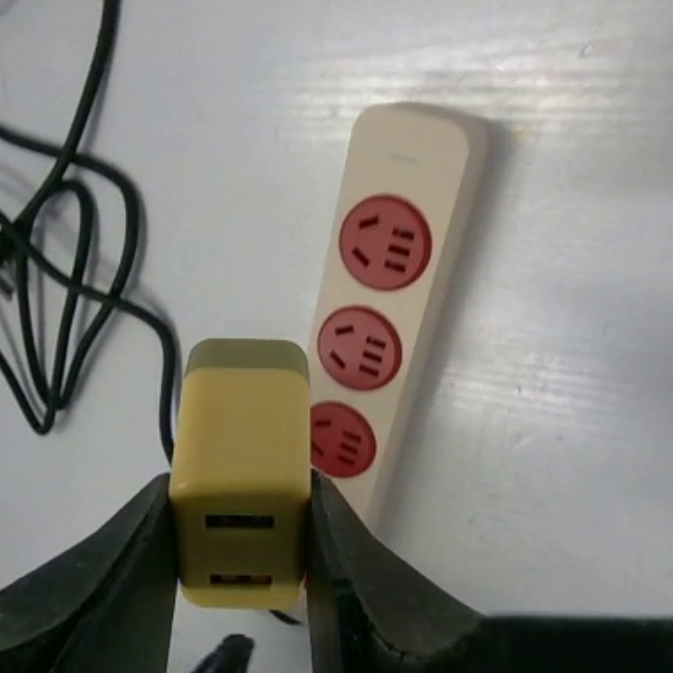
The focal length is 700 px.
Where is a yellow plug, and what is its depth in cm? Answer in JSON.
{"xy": [239, 470], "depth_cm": 12.7}
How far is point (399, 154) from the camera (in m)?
0.250
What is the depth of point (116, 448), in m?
0.445
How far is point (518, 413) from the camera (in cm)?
28.8
